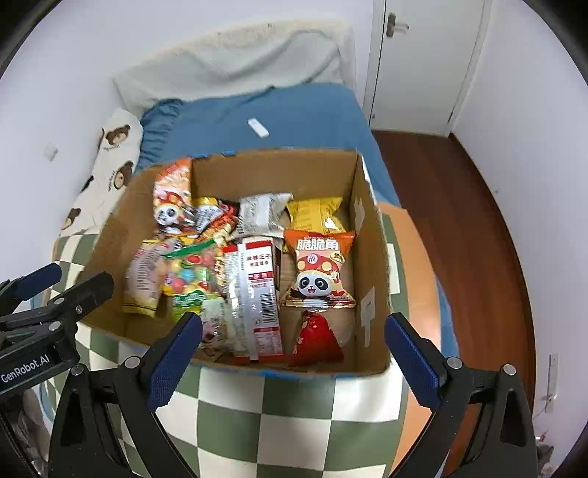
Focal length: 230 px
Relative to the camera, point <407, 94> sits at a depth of 47.7 inches.
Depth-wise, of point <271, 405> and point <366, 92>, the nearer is point <271, 405>.
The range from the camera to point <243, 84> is 42.3 inches.
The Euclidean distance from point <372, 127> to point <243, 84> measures 41.0 inches.
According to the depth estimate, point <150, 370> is 2.4 inches from the camera.
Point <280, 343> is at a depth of 8.8 inches.
